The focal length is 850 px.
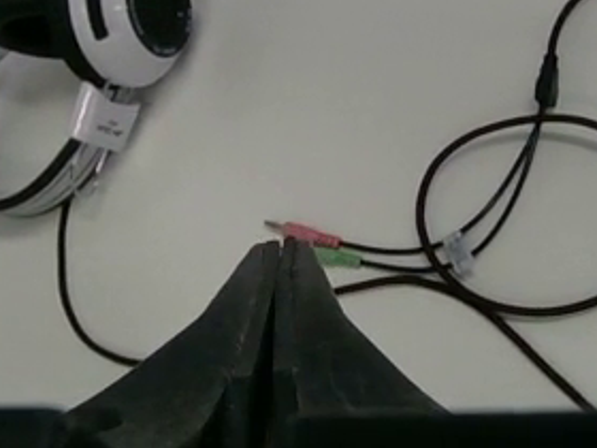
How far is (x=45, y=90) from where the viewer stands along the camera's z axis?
596 millimetres

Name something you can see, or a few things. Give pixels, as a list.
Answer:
- plugs (314,240)

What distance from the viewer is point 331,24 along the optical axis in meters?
0.51

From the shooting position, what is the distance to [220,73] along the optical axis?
532 millimetres

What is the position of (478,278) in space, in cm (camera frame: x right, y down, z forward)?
(8.8, 2.6, 41.5)

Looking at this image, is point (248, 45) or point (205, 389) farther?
point (248, 45)

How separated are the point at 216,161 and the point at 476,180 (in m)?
0.16

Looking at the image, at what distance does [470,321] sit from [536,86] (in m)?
0.13

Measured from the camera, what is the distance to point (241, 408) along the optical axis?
8.1cm

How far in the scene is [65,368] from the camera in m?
0.50

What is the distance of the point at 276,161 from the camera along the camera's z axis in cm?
49.1

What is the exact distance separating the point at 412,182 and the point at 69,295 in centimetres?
22.3

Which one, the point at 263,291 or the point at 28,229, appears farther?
the point at 28,229

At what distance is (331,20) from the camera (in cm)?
50.8

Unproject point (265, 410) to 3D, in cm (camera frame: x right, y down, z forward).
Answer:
(-0.3, 1.8, 8.6)

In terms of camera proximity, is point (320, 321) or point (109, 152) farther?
point (109, 152)

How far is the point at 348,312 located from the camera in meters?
0.44

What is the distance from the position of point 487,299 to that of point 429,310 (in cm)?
2.9
